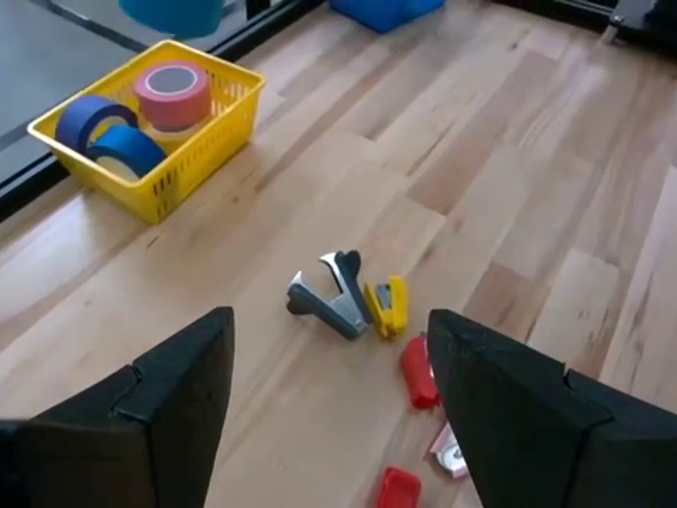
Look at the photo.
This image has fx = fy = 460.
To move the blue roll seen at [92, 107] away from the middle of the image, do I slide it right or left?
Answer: Left.
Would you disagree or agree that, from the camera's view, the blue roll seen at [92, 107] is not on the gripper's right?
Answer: Agree.
